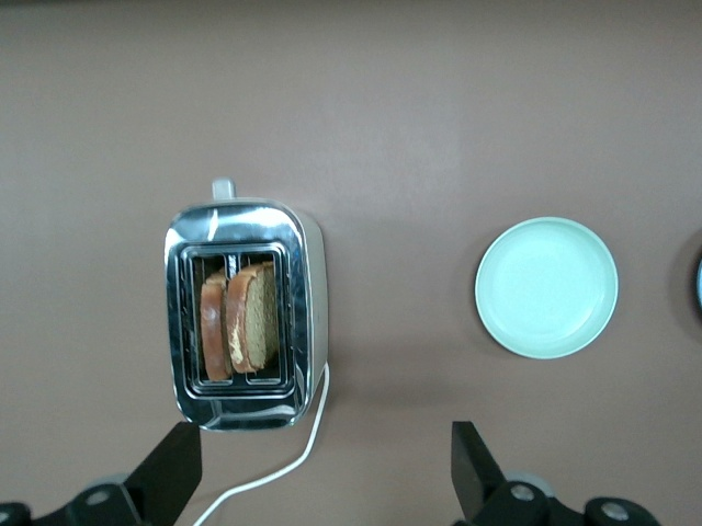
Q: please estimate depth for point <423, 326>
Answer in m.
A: 0.624
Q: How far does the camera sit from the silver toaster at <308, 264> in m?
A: 0.457
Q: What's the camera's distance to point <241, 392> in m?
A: 0.458
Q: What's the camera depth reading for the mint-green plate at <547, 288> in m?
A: 0.608
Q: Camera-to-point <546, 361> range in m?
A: 0.621
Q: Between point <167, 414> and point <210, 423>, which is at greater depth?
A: point <167, 414>
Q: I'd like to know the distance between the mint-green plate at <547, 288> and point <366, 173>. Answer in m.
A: 0.308
